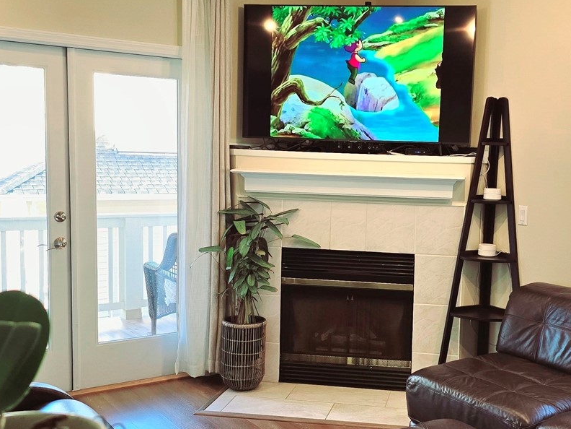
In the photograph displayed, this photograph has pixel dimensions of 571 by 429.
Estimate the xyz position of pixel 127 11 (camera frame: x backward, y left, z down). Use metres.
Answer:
(-4.44, 0.94, -1.22)

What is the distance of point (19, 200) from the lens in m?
4.25

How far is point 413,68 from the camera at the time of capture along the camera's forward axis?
448 centimetres

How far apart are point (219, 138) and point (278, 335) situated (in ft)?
4.44

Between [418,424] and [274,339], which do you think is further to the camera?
[274,339]

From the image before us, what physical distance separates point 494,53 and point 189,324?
2617 millimetres

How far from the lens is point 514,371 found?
335 cm

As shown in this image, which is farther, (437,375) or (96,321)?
(96,321)

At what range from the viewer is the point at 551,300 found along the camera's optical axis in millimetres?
3564

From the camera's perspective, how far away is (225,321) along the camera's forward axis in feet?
15.2

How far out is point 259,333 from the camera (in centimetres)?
455

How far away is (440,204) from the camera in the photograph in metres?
4.41

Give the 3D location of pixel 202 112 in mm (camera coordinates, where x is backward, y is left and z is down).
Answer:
(-4601, 513, -648)

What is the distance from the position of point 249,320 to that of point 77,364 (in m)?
1.07

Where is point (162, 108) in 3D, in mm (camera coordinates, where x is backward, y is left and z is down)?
(-4618, 767, -668)

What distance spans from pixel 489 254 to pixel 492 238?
17cm

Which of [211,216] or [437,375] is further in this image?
[211,216]

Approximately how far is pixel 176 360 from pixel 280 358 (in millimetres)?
684

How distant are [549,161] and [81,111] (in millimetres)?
2776

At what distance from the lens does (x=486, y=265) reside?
439cm

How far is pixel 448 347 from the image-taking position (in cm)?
426
